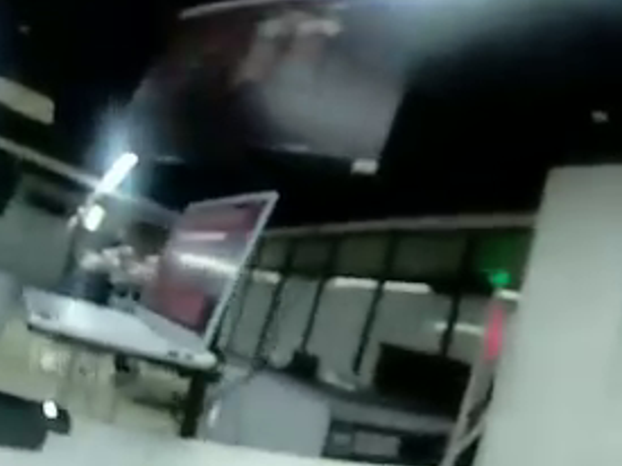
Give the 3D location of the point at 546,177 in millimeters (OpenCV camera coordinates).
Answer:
(1652, -447, 3137)

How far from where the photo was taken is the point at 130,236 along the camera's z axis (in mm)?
4664

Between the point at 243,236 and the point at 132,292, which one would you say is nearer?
the point at 243,236

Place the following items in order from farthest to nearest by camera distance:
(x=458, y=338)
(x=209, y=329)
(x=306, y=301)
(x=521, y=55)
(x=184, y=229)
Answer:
(x=306, y=301) → (x=458, y=338) → (x=521, y=55) → (x=184, y=229) → (x=209, y=329)

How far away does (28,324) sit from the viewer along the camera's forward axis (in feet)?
1.62

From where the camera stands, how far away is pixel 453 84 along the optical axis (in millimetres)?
2919

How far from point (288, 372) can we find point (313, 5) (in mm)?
2157

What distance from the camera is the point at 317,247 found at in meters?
5.38

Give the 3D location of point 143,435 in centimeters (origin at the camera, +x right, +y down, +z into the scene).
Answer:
(-24.5, 26.5, 59.8)

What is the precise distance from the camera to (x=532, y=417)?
238.3 cm

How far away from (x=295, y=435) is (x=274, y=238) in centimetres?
388.8

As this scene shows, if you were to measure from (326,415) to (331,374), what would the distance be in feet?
2.94

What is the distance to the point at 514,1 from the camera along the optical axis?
2.13 m

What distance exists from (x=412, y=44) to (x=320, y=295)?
14.715 ft

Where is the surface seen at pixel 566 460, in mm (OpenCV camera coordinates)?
(1374, 1228, 2130)

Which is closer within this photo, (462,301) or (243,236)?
(243,236)

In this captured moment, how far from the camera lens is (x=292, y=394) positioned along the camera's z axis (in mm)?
2350

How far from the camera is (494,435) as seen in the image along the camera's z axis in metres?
2.51

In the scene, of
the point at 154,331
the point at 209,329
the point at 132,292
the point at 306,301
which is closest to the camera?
the point at 209,329

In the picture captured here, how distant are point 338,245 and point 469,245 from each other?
1594 mm

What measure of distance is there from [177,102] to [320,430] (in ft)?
5.77

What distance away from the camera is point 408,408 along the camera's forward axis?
261.1 cm

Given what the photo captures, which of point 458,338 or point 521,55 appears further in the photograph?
point 458,338
